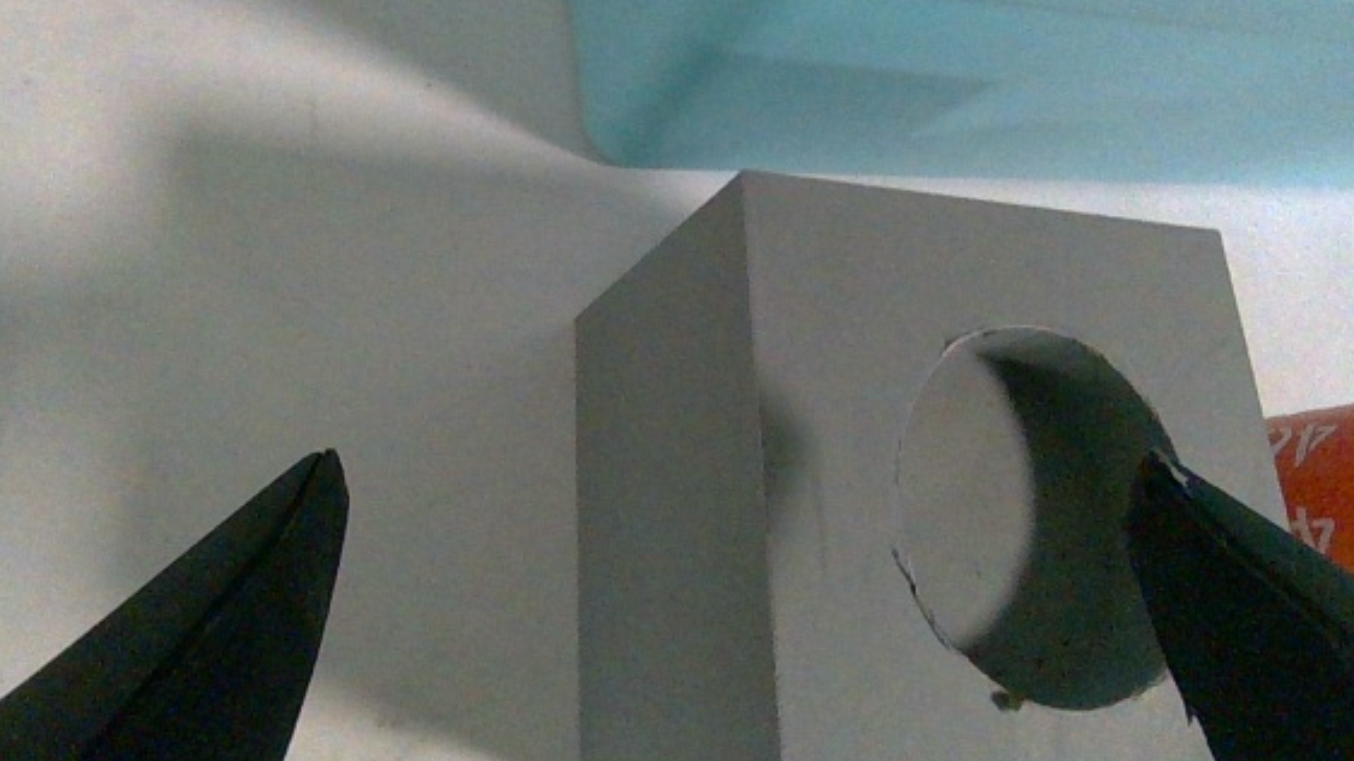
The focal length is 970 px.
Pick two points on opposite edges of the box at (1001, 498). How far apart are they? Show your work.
Physical span ≈ 11.4 cm
Edge pixels: (579, 498), (1278, 498)
Span in pixels = 1278 - 579 = 699 px
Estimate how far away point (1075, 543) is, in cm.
14.5
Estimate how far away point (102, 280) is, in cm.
17.1
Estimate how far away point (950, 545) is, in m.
0.136
